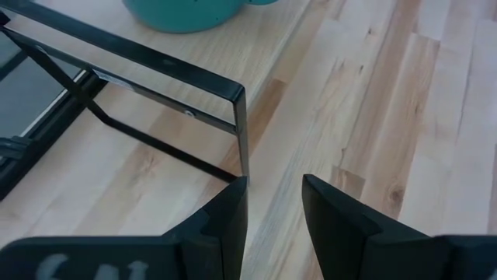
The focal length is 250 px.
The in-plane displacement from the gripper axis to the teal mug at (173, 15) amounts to 0.06 metres left and 0.08 metres up.
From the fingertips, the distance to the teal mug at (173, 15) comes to 0.13 metres.
